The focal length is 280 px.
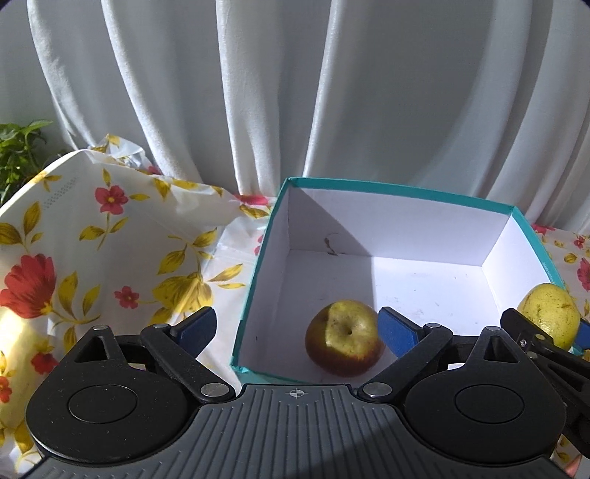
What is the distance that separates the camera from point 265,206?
405 millimetres

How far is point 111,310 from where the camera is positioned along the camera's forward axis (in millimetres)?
260

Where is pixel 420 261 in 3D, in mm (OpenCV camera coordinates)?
(166, 23, 339)

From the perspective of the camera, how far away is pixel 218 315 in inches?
11.29

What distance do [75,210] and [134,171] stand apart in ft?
0.299

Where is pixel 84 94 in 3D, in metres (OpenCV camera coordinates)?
(-0.352, -0.249, 0.307)

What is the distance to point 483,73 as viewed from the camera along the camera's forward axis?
265 mm

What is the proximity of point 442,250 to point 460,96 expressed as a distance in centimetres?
22.5

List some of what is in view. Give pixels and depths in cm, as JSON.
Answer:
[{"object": "apple", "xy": [344, 342], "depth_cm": 20.5}]

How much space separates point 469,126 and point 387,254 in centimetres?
24.0

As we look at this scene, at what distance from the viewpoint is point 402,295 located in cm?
30.2

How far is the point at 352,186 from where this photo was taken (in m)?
0.283

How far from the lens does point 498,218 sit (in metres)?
0.273

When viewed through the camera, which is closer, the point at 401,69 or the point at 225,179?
the point at 401,69

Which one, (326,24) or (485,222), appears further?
(485,222)

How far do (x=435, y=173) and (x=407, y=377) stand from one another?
41.7cm

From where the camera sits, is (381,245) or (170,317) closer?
(170,317)

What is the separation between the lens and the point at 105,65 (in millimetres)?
285
